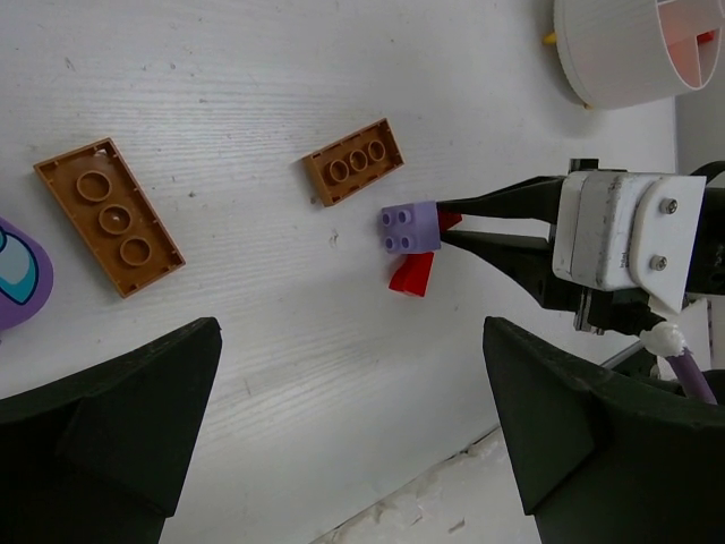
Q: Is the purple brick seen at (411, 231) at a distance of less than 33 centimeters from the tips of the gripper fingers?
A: yep
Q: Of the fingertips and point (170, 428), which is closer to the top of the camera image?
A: the fingertips
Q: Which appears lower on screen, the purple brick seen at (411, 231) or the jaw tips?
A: the jaw tips
